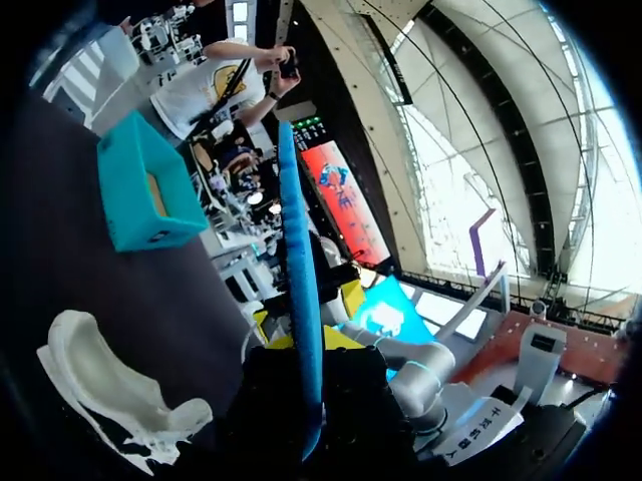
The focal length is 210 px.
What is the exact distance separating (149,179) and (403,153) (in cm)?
640.4

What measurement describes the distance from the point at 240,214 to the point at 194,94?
11.440ft

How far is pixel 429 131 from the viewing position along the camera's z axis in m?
4.429

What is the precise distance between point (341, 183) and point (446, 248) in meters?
4.129

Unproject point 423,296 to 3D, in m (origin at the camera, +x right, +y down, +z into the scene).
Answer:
(2.170, 1.054, 3.939)

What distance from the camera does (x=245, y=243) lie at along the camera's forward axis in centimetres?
391.0

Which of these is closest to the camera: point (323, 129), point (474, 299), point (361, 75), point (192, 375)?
point (192, 375)

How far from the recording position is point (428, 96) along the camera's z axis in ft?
12.776

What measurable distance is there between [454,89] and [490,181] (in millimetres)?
2300

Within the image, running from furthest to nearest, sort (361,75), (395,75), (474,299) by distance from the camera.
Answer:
(361,75) → (395,75) → (474,299)

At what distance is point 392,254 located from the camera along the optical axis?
735.7 cm

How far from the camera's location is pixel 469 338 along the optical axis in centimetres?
218.5

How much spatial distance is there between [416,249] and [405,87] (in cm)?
493.9

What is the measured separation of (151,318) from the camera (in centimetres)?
32.7

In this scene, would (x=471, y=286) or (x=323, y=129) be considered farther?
(x=323, y=129)

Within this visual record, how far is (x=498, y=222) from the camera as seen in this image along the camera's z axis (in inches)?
72.52

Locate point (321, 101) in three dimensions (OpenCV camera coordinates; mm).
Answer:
(87, -5192, 6405)

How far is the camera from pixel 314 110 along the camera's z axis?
6880mm

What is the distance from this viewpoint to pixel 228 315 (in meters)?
0.791

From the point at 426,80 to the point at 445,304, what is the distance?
5.246 meters

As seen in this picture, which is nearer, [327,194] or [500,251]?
[500,251]

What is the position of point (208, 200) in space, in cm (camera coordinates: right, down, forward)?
(-104.9, -42.1, 178.5)

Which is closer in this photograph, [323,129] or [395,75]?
[395,75]
